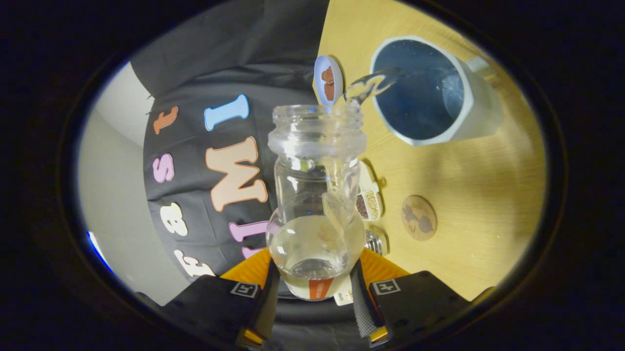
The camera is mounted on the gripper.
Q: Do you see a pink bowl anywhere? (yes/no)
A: No
Q: Any round brown coaster in view? (yes/no)
A: Yes
Q: At what distance from the camera does point (238, 272) appear? Measure in cm. Number only.
A: 8.5
Q: What's the distance between point (303, 291) and point (272, 190)? Measure in cm. Number only.
A: 62.4
